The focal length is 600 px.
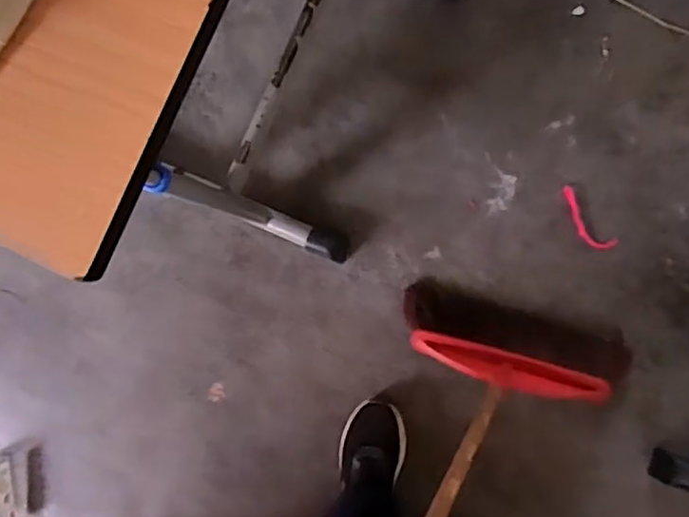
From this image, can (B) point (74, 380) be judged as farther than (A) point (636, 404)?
Yes

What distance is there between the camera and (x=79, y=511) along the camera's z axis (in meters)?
1.15

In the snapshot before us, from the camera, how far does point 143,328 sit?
3.886ft

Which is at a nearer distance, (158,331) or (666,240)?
(666,240)

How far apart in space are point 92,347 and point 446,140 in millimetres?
769

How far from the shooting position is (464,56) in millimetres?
1070

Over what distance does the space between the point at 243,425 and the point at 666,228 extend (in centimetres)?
82.4

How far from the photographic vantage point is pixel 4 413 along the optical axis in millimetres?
1156

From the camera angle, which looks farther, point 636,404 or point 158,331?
point 158,331

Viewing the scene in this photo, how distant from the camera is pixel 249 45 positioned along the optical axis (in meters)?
1.12

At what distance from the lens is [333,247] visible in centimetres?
101.7

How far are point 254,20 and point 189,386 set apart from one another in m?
0.69

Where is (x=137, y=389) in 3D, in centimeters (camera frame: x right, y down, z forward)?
(-38.8, 24.1, 117.9)

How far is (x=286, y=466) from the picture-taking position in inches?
42.95

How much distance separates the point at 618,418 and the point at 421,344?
345mm

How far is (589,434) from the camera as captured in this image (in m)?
1.01

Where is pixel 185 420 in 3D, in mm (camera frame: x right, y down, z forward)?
(-292, 296, 1160)

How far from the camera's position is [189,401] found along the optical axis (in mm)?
1166

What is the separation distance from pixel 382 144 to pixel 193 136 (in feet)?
1.20

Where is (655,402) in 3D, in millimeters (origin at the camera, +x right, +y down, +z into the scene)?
(505, 230, 972)

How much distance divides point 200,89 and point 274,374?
576 millimetres
